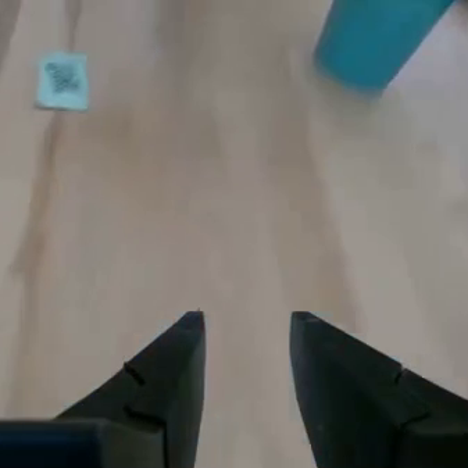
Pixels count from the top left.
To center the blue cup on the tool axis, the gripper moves 5 in right and 4 in up.
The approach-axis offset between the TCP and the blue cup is 12 in.
